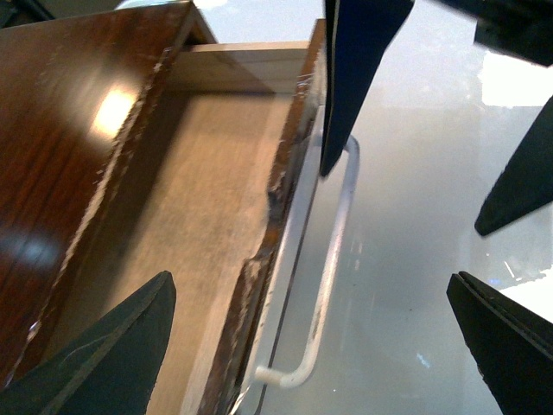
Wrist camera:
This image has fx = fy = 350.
how far between the spot at pixel (364, 393) and the drawer at (200, 216) -> roughly 21.8 centimetres
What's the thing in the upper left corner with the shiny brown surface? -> It's a glossy dark brown wood panel with a worn, chipped edge.
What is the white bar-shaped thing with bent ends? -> It's a white pull handle.
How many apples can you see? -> There are no apples in view.
Guess how far the drawer at (200, 216) is from the lens. -> Approximately 26.3 centimetres.
